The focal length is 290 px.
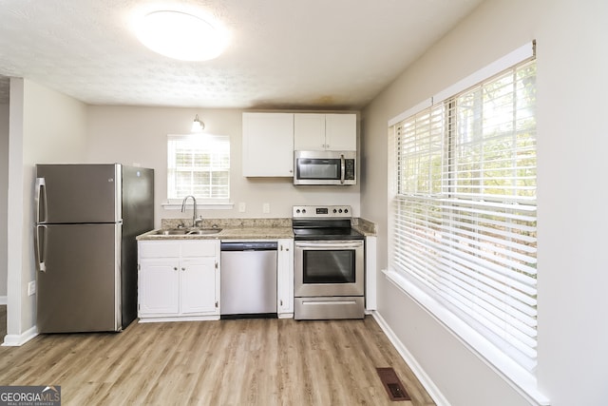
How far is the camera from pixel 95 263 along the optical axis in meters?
2.81

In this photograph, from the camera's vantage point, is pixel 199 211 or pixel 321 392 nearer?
pixel 321 392

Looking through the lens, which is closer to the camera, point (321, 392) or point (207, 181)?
point (321, 392)

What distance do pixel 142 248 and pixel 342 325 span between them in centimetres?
223

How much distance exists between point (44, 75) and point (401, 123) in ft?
10.6

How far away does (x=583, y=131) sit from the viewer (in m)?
1.02

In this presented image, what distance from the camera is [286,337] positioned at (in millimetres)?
2811

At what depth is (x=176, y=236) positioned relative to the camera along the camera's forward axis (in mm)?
3131

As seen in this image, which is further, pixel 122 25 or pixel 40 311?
pixel 40 311

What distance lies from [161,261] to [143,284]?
300 mm

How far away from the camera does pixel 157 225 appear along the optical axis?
3.70m

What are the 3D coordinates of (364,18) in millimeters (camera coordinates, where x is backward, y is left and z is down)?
(-1743, -357, -1092)

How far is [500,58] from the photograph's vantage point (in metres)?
1.42

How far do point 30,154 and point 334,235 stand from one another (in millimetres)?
3029

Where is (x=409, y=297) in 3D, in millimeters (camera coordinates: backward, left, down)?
(-2369, -853, 757)

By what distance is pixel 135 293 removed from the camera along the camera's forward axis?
124 inches

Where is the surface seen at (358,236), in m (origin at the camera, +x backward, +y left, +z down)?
(-3.21, -0.60, 0.36)

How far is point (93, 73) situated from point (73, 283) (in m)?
1.95

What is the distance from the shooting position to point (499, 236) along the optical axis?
1.48m

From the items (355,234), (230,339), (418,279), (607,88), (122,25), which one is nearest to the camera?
(607,88)

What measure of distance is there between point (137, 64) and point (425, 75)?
226 centimetres

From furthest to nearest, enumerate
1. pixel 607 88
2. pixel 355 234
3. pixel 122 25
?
pixel 355 234 → pixel 122 25 → pixel 607 88

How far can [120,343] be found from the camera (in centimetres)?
269
